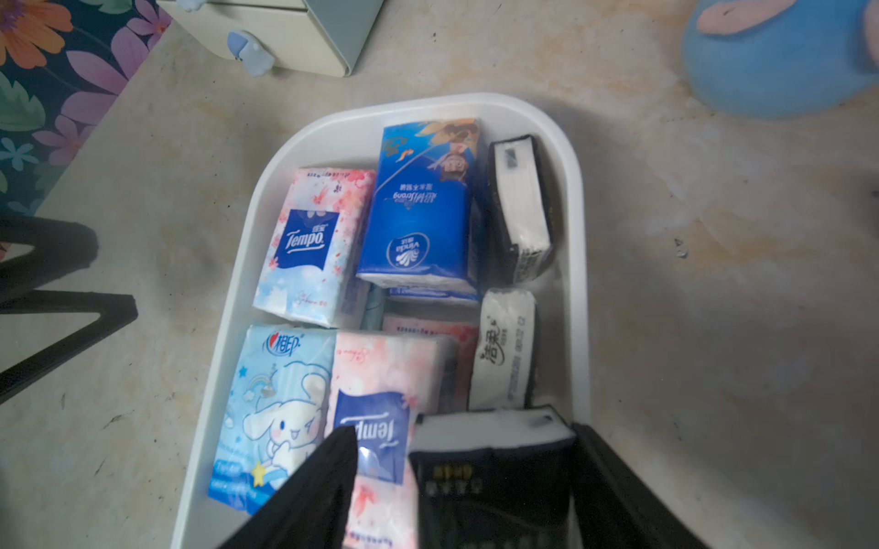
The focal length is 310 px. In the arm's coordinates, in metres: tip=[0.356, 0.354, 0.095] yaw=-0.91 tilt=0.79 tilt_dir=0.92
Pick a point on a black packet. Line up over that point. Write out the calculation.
Black packet: at (489, 475)
Spot straight below the gripper: (451, 444)
Offset right in the image ≈ 0.013 m
Offset up in the image ≈ -0.004 m
Image right, in the arm's axes = (cos(yaw), sin(yaw)) = (cos(-0.91), sin(-0.91)) = (0.614, -0.790)
Image up, in the arm's axes = (-sin(yaw), cos(yaw)) = (0.790, 0.614)
Move = offset right * image right + offset up * image up = 0.013 * (0.614, -0.790) + (-0.004) * (0.790, 0.614) = (0.005, -0.013) m
Goal = tip + move = (0.356, 0.354) + (0.005, -0.013) = (0.361, 0.341) m
Distance to move = sqrt(0.005^2 + (-0.013)^2) = 0.014 m
Lined up already (within 0.02 m)? 0.014 < 0.02, so yes
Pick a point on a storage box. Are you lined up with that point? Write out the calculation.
Storage box: at (577, 285)
Spot straight below the gripper: (451, 444)
Offset right in the image ≈ 0.042 m
Offset up in the image ≈ 0.048 m
Image right, in the arm's axes = (cos(yaw), sin(yaw)) = (cos(-0.91), sin(-0.91)) = (0.614, -0.790)
Image up, in the arm's axes = (-sin(yaw), cos(yaw)) = (0.790, 0.614)
Move = offset right * image right + offset up * image up = 0.042 * (0.614, -0.790) + 0.048 * (0.790, 0.614) = (0.064, -0.004) m
Goal = tip + move = (0.356, 0.354) + (0.064, -0.004) = (0.420, 0.350) m
Distance to move = sqrt(0.064^2 + (-0.004)^2) = 0.064 m
Lined up (within 0.02 m)? 0.064 >= 0.02, so no
